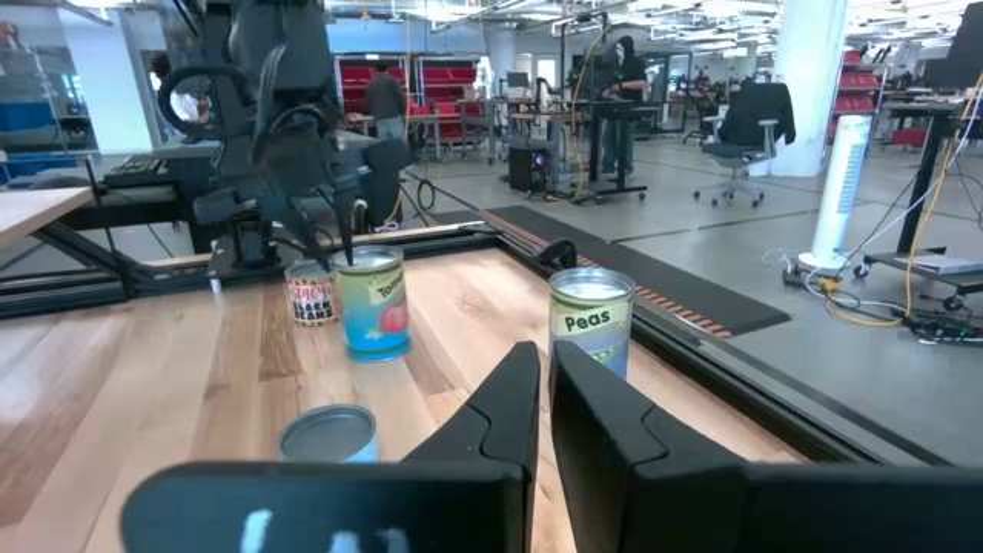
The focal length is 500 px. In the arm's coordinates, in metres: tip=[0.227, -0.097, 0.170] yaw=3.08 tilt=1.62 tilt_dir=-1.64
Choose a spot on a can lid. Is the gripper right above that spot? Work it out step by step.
Can lid: pixel (599, 284)
Going straight down, the gripper lands: below the image
Offset right in the image ≈ 0.066 m
Offset up in the image ≈ 0.278 m
Image right, in the arm's axes = (cos(yaw), sin(yaw)) = (cos(3.08), sin(3.08)) = (-0.998, 0.062)
Image up, in the arm's axes = (-sin(yaw), cos(yaw)) = (-0.062, -0.998)
Move = offset right · image right + offset up · image up = 0.066 · (-0.998, 0.062) + 0.278 · (-0.062, -0.998) = (-0.083, -0.273) m
Goal = tip + move = (0.227, -0.097) + (-0.083, -0.273) = (0.144, -0.370) m
Distance to move = √((-0.083)² + (-0.273)²) = 0.285 m
Lined up (within 0.02 m)? 0.285 ≥ 0.02, so no
